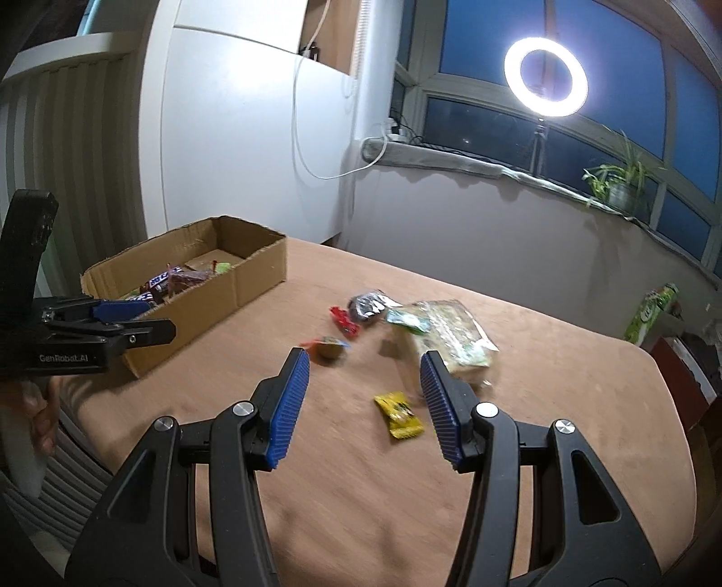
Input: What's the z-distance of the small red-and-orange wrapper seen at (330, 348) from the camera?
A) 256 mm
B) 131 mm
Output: A
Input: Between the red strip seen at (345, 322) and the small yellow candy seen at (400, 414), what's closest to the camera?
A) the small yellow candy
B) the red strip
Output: A
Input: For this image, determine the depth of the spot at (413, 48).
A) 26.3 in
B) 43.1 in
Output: B
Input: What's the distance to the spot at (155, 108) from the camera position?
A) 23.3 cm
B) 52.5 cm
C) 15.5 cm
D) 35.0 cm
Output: A
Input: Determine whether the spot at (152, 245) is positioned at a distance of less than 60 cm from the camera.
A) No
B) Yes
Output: B
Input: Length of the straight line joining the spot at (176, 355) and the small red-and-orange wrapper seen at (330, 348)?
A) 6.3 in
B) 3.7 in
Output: A
